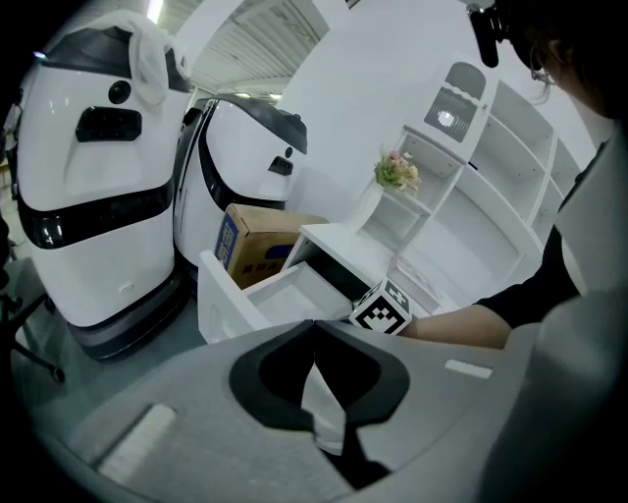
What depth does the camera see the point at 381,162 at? 46.1 cm
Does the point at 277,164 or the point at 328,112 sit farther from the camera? the point at 328,112
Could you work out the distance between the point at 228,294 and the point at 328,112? 129.2 cm
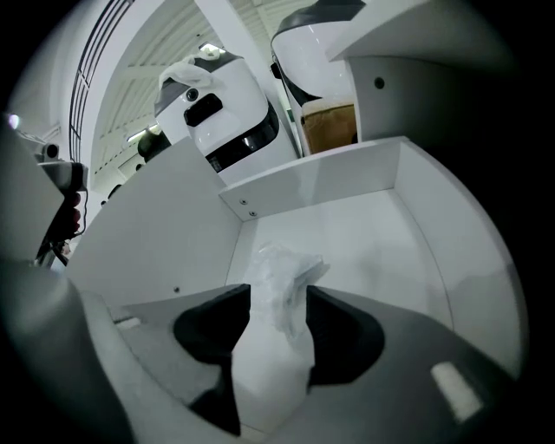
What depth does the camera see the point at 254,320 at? 15.1 cm
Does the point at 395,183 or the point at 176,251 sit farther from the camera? the point at 395,183
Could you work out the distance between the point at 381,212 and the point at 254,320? 23.8 cm
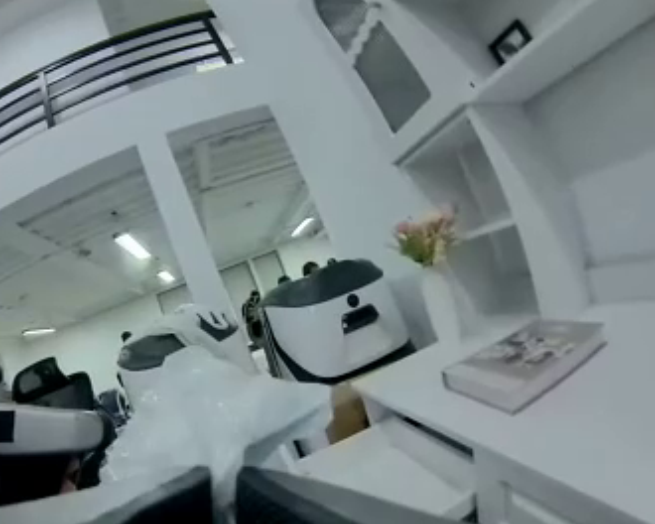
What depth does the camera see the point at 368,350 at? 121.0 cm
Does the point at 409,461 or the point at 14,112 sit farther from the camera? the point at 14,112
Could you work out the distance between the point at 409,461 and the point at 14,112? 352.9 cm
